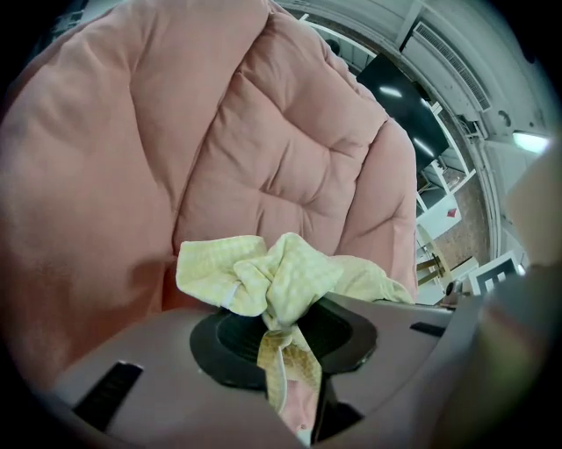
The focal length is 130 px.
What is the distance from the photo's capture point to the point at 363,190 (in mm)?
293

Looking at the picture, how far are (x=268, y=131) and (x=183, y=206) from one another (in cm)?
16.2

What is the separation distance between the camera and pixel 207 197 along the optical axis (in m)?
0.16

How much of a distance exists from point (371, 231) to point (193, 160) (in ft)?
1.26

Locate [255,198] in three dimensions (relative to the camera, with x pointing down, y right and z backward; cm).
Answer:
(-4.5, -4.6, -22.0)

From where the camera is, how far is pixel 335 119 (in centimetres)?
20.0

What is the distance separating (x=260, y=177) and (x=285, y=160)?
0.06 metres

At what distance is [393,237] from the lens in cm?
26.2

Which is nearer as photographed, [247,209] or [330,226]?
[247,209]

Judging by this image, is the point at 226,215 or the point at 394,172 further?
the point at 394,172

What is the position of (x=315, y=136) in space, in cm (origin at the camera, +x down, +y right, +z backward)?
(-17.2, 6.5, -22.5)

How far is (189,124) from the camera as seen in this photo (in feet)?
0.34

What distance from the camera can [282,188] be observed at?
23.8 cm

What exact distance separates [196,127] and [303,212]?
0.23 m

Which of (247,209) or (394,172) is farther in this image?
(394,172)

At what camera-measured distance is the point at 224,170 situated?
16.2 centimetres

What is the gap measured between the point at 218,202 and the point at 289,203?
5.35 inches

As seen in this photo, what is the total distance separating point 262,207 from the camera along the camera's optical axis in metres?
0.23

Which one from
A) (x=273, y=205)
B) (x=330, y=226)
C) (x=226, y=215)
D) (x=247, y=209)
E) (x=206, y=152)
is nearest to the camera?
(x=206, y=152)

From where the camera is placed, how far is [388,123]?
0.26 meters

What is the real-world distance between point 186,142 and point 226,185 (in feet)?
0.24

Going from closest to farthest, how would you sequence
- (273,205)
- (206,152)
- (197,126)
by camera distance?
(197,126) < (206,152) < (273,205)

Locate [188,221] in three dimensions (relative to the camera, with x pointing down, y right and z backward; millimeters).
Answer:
(-5, -125, -155)
